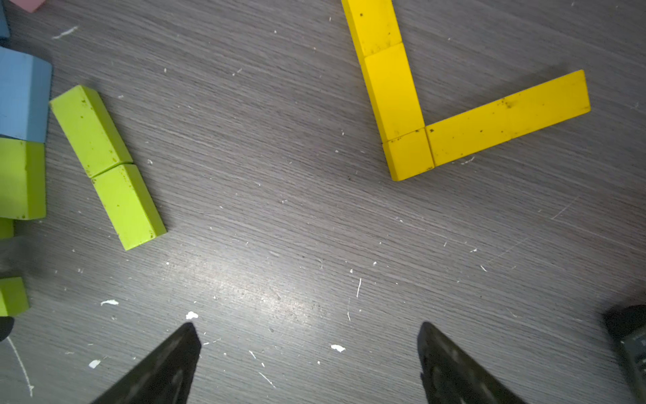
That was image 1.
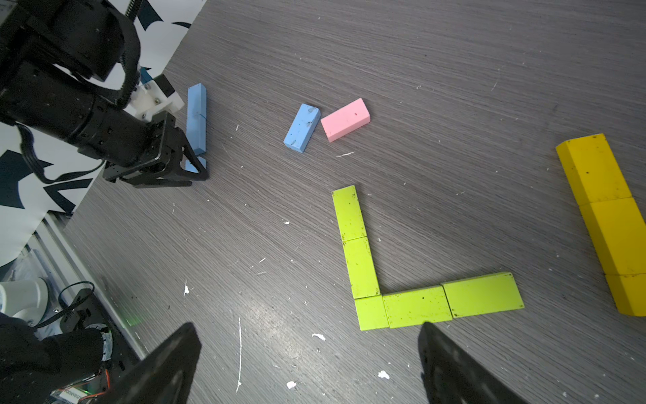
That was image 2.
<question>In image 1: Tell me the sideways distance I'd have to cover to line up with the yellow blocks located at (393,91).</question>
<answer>right: 5.8 centimetres</answer>
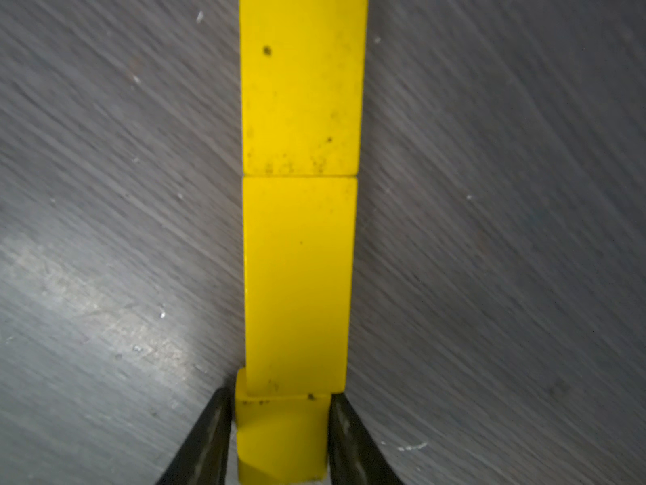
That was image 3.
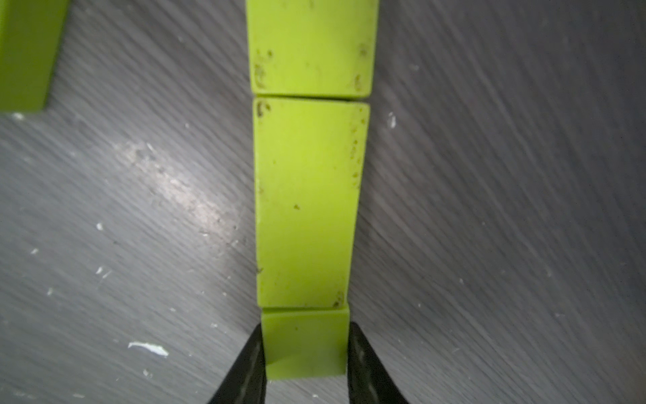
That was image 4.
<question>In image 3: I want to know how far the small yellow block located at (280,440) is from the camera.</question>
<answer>around 8.2 centimetres</answer>
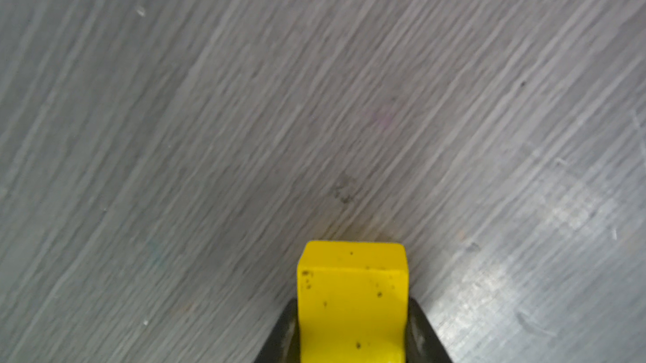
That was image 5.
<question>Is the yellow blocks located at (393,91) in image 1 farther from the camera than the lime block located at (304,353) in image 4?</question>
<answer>yes</answer>
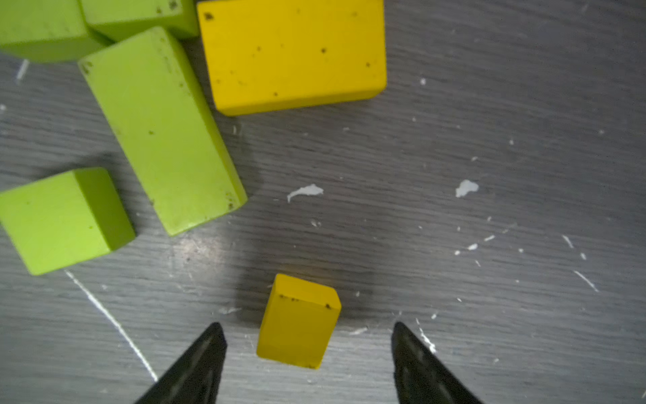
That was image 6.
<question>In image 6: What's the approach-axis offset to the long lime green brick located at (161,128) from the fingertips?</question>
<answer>around 1.7 centimetres</answer>
